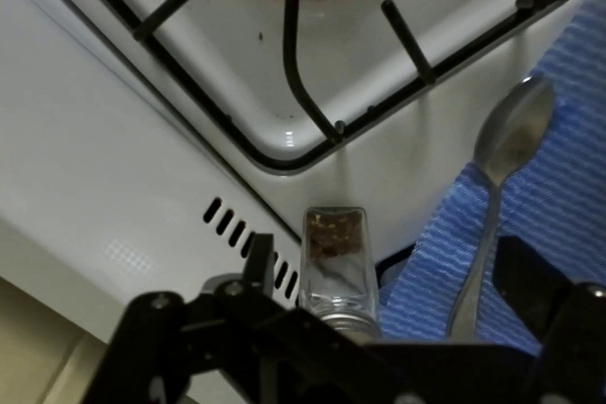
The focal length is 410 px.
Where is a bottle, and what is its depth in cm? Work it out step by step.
Pixel: (335, 264)
Endpoints: (301, 277), (375, 273)
Size in the image = √((375 - 301)² + (277 - 273)²) = 74 px
True size ≈ 4.2 cm
Depth = focal length · true size / size in the image = 410 · 4.2 / 74 = 23.3 cm
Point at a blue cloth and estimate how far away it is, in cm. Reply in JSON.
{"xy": [598, 169], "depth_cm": 23.8}
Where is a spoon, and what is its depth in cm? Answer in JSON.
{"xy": [514, 134], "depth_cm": 23.6}
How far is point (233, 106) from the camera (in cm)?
25.3
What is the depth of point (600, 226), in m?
0.250
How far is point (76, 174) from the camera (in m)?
0.191
